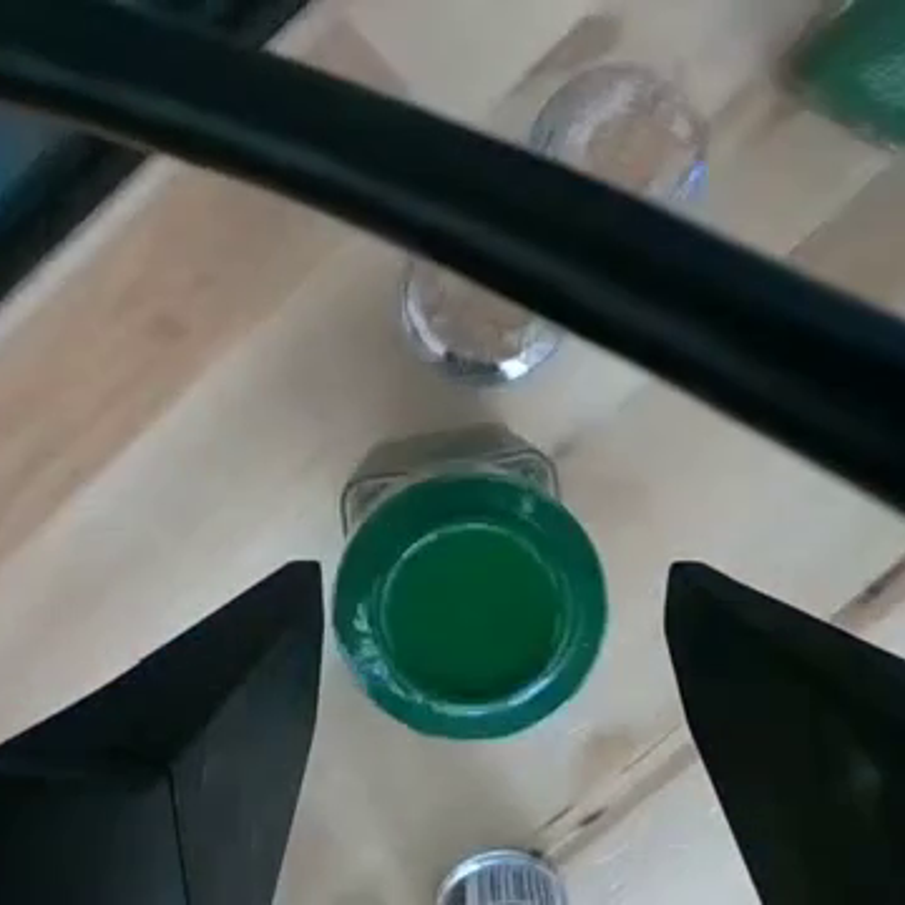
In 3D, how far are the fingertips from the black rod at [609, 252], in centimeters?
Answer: 7.1 cm.
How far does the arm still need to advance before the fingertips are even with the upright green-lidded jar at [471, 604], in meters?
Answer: 0.015 m.
